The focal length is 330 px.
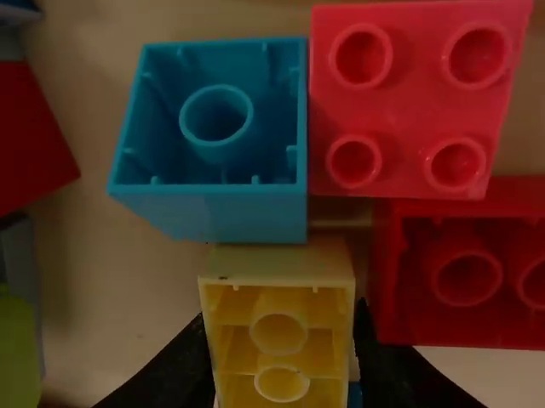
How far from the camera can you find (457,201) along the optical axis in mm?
64

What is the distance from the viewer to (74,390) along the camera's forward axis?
12.4cm

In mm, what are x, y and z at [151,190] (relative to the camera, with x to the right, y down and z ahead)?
(-21, -3, 53)

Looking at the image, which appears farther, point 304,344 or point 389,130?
point 304,344

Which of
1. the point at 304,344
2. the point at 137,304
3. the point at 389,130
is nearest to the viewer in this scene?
the point at 389,130

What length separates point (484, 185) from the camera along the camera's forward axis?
2.36 inches

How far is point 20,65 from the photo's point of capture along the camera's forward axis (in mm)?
76

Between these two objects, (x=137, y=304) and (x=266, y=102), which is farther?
(x=137, y=304)

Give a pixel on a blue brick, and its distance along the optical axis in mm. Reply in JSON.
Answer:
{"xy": [209, 144], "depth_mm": 58}

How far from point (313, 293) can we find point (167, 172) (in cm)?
4.1

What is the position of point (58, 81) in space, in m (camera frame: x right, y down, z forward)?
(-0.054, -0.031, 0.080)

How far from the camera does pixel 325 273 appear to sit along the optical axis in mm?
69

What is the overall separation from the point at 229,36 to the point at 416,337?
0.254 ft

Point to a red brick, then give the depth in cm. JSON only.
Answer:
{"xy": [468, 272], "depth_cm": 7.0}

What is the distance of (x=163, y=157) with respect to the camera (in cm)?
6.5

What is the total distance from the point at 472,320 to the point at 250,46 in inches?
2.86

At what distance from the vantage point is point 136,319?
108 millimetres

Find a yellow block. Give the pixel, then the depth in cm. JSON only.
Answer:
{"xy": [279, 331], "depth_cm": 7.6}

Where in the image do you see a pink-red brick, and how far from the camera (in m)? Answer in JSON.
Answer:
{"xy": [409, 98], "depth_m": 0.056}

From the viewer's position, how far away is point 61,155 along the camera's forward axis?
3.27 inches

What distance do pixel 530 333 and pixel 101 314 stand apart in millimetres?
119
